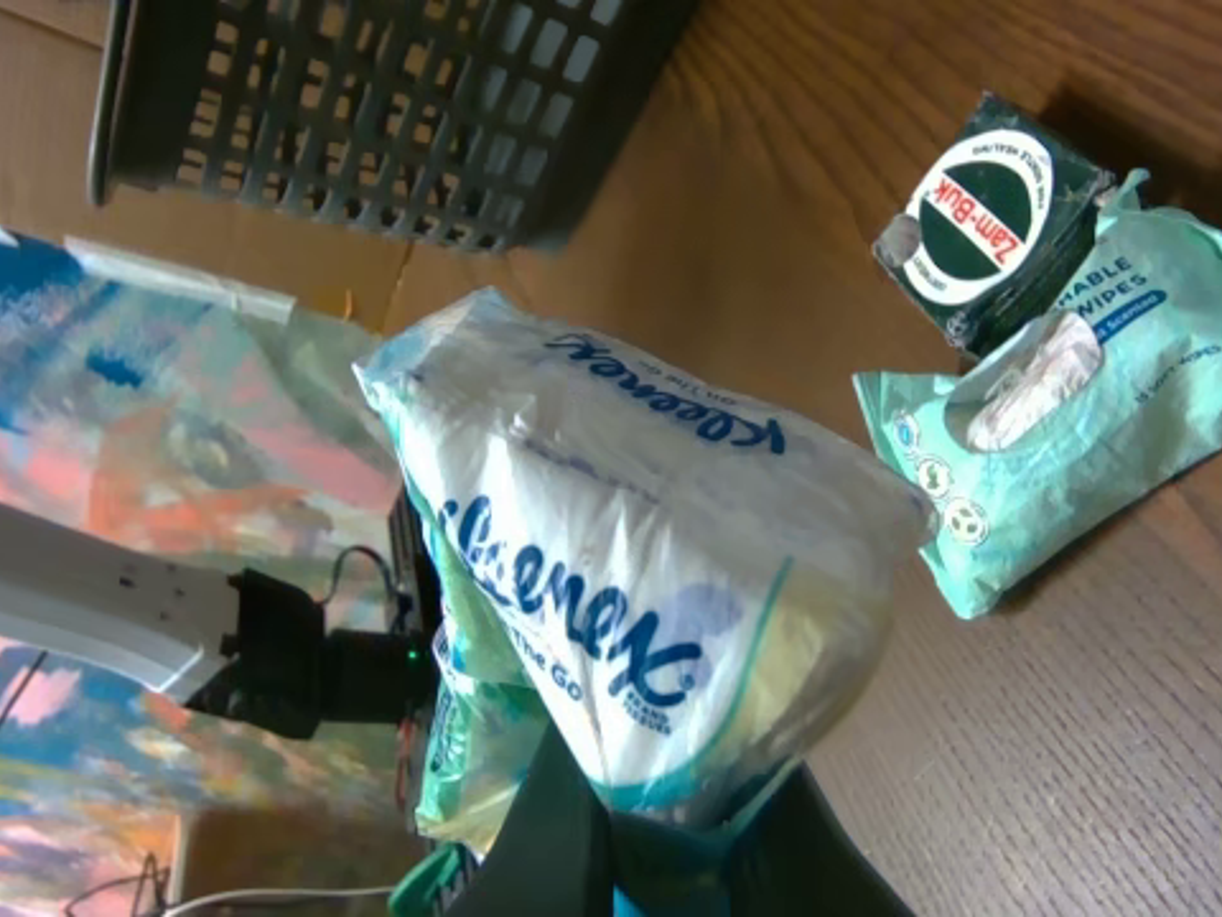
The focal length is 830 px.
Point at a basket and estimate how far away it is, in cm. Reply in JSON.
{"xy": [413, 118], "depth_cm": 47.9}
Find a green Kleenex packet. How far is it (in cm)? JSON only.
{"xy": [1190, 340], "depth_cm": 18.5}
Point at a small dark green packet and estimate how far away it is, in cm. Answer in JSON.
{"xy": [986, 243], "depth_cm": 25.0}
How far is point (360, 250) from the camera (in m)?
0.966
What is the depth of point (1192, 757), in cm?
19.7
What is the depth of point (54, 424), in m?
0.982
